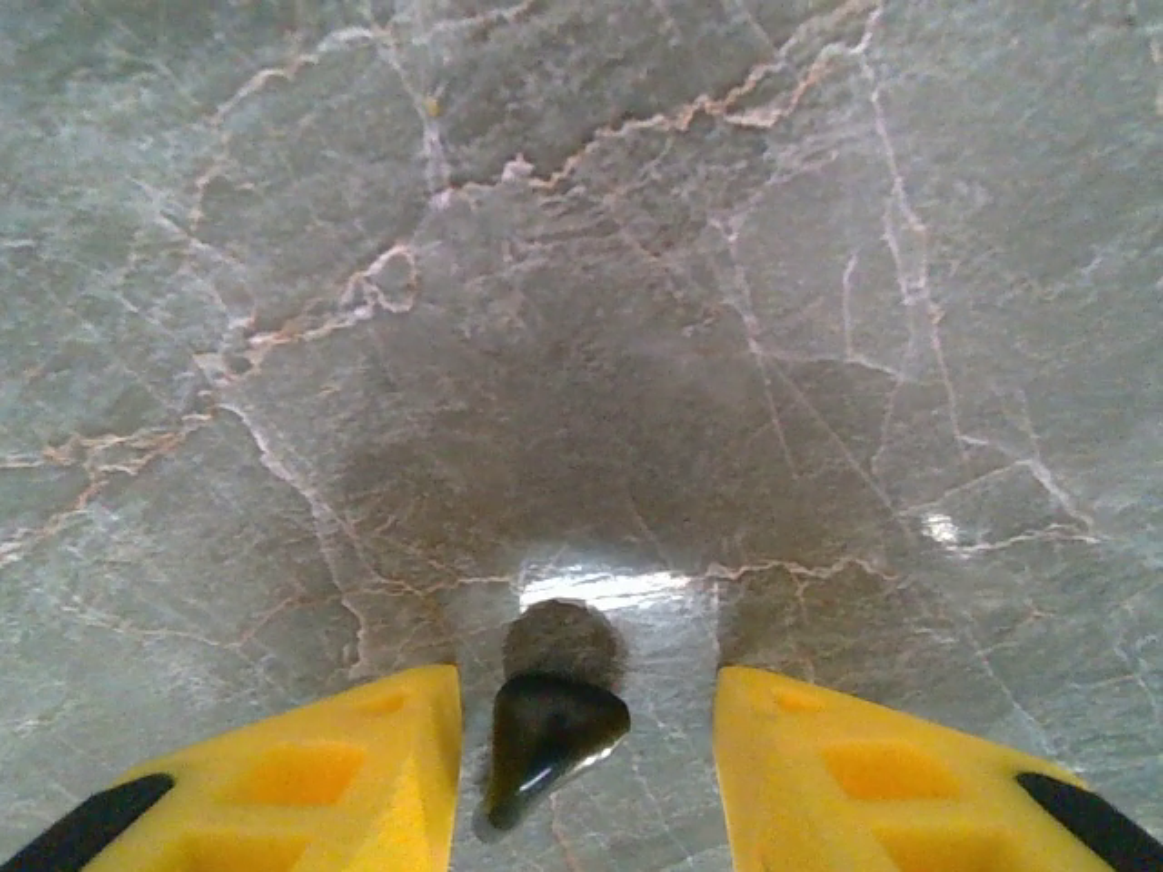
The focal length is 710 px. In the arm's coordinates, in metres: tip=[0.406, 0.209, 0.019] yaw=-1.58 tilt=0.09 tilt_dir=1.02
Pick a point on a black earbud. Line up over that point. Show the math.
Black earbud: at (547, 733)
Going straight down, the gripper lands at: (591, 697)
Offset right in the picture ≈ -0.004 m
Offset up in the picture ≈ 0.002 m
Picture right, in the arm's axes = (cos(yaw), sin(yaw)) = (cos(-1.58), sin(-1.58)) = (-0.009, -1.000)
Picture up, in the arm's axes = (-sin(yaw), cos(yaw)) = (1.000, -0.009)
Move = offset right × picture right + offset up × picture up = -0.004 × (-0.009, -1.000) + 0.002 × (1.000, -0.009) = (0.002, 0.004) m
New position = tip + move = (0.406, 0.209) + (0.002, 0.004) = (0.408, 0.213) m
Length of the move = √(0.002² + 0.004²) = 0.004 m
Lined up before moving (within 0.02 m)? 0.004 < 0.02, so yes
